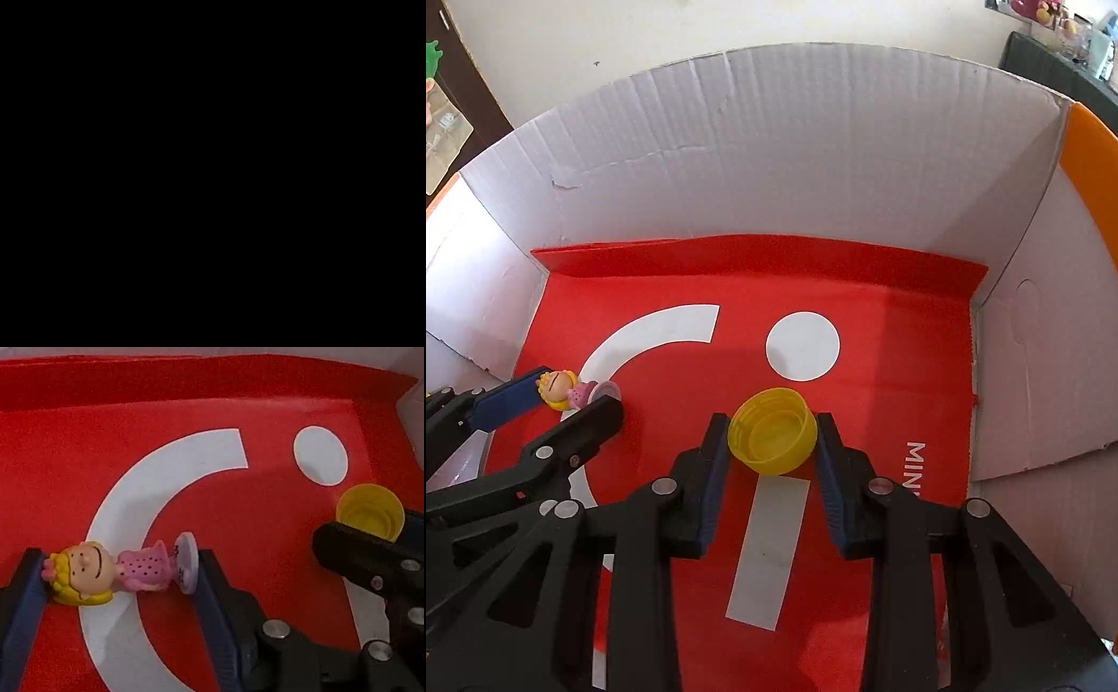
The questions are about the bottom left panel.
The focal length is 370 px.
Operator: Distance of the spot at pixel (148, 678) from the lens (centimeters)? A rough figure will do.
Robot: about 12 cm
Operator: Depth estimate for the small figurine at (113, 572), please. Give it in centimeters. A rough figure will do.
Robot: about 11 cm
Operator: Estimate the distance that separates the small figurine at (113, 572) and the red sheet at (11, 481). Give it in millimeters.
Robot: about 55 mm
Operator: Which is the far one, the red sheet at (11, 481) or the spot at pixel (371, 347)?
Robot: the spot at pixel (371, 347)
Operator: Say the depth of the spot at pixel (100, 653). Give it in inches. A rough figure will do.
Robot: about 4 in
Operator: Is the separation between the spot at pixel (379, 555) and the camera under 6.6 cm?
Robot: no
